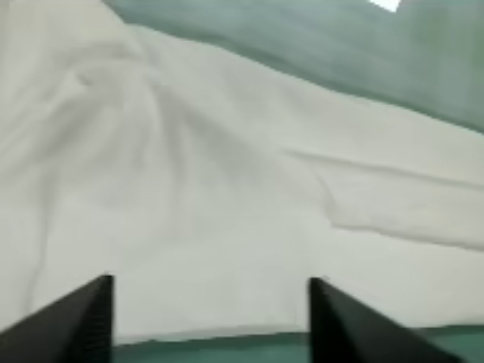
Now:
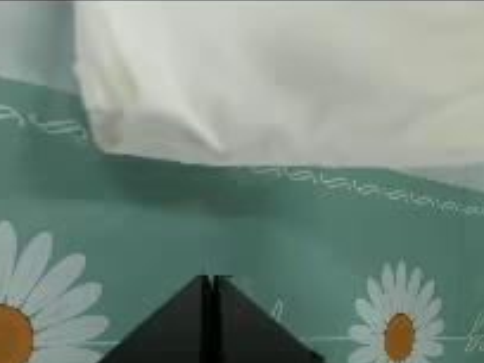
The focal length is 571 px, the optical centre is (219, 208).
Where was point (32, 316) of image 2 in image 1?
out of view
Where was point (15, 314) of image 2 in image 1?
out of view
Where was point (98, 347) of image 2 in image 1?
out of view
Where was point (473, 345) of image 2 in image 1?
out of view
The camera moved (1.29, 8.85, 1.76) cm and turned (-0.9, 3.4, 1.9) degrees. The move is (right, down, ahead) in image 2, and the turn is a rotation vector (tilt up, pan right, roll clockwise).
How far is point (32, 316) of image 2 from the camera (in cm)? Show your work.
Same point in image 1: out of view, so can't triangulate
Depth ≈ 28.7 cm
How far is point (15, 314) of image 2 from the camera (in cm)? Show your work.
Same point in image 1: out of view, so can't triangulate
Depth ≈ 28.2 cm
